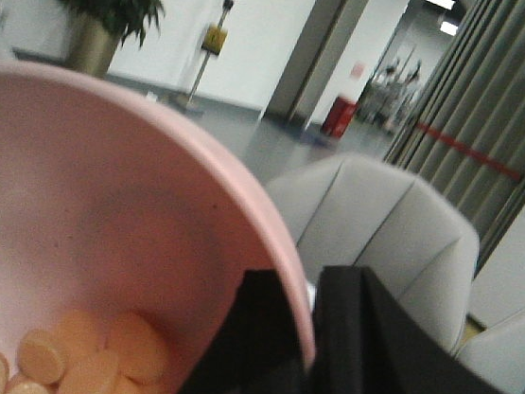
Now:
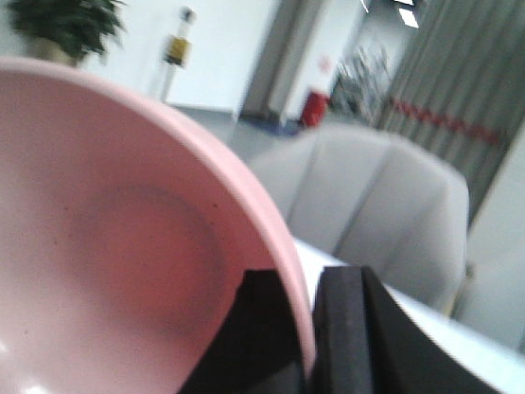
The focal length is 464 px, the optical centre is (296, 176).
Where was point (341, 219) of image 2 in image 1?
[349, 248]
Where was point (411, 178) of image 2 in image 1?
[425, 221]
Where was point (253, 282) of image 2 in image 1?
on the gripper
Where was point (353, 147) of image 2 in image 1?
[372, 180]
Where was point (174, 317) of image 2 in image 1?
out of view
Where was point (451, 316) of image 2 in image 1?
hidden
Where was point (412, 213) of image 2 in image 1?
[421, 256]
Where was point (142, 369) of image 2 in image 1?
out of view
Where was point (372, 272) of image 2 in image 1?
on the gripper
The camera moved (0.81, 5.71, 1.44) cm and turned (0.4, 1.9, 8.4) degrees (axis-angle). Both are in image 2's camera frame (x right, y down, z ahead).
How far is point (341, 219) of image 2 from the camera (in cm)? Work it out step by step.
Same point in image 1: (349, 248)
Lens distortion: small
With the camera's turn undone = (349, 248) rotated by (-0.4, -1.9, -8.4) degrees = (344, 244)
Parallax in y = 244 - 219 = 25 px
Pixels from centre = 244 - 176 = 68 px
Depth = (focal length * move down - pixels from centre * move ahead) / parallax = (464 * 5.71 - 68 * 1.44) / 25 = (2649.44 - 97.92) / 25 = 2551.52 / 25 = 102.1 cm
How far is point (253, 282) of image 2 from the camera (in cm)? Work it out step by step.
Same point in image 1: it moves with the camera, so can't triangulate
Estimated depth: about 10.6 cm
